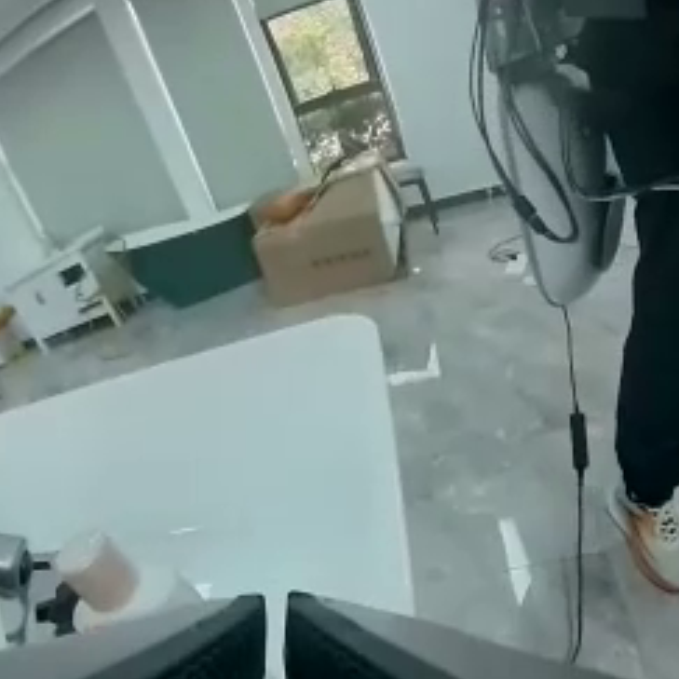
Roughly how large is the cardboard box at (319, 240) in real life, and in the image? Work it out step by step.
Real size ≈ 80.2 cm
Opposite edges: (259, 257), (401, 218)
Size in pixels = √((401 − 259)² + (257 − 218)²) = 147 px
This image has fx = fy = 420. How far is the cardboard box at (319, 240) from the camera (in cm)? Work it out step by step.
Depth = focal length × real size / size in pixels = 420 × 80.2 / 147 = 229.1 cm
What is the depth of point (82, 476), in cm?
100.6
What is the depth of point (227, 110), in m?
2.973
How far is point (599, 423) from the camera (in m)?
1.063
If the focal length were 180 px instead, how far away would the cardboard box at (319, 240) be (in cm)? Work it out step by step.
Depth = focal length × real size / size in pixels = 180 × 80.2 / 147 = 98.2 cm
